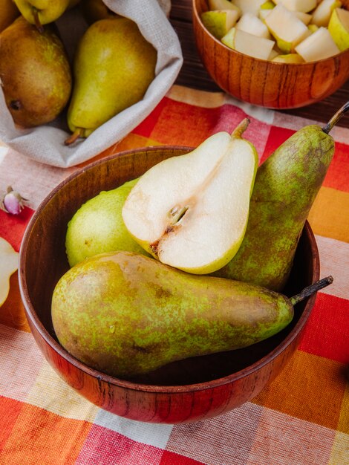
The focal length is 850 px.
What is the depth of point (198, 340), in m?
0.425
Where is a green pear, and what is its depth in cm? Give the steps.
Location: (157, 314)
Edges: (52, 312), (292, 316)
Span in pixels = sqrt((292 - 52)^2 + (316 - 312)^2) = 240 px
Physical span ≈ 11.9 cm
Depth = focal length * physical span / span in pixels = 850 * 11.9 / 240 = 42.1 cm
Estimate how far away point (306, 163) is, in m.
0.449
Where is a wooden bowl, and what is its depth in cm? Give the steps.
Location: (168, 381)
Edges: (32, 218), (252, 397)
Span in pixels = sqrt((252 - 32)^2 + (397 - 218)^2) = 284 px
Physical span ≈ 15.1 cm
Depth = focal length * physical span / span in pixels = 850 * 15.1 / 284 = 45.2 cm
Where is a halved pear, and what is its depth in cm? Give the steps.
Location: (196, 203)
Edges: (153, 255), (248, 120)
Span in pixels = sqrt((248 - 153)^2 + (255 - 120)^2) = 165 px
Physical span ≈ 8.6 cm
Depth = focal length * physical span / span in pixels = 850 * 8.6 / 165 = 44.3 cm
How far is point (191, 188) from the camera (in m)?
0.448
